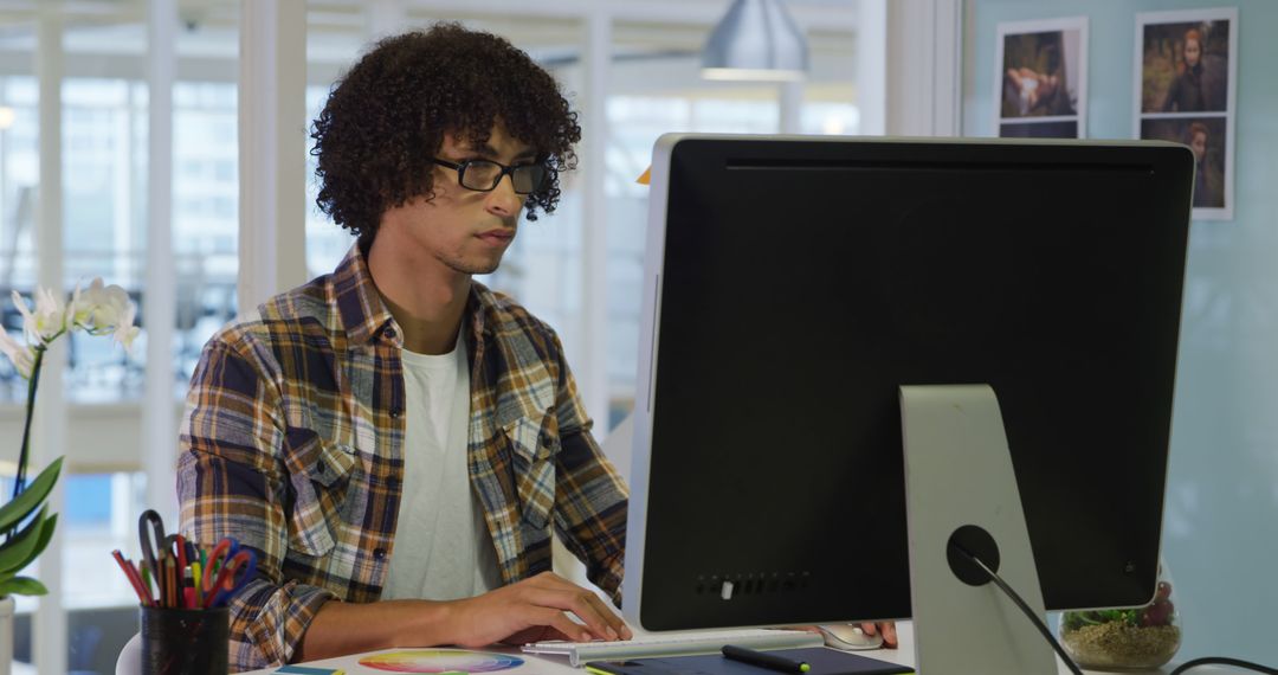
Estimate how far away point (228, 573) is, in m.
2.679
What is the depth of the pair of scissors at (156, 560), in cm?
267.3
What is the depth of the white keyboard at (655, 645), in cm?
290.1
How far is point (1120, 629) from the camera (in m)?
2.970
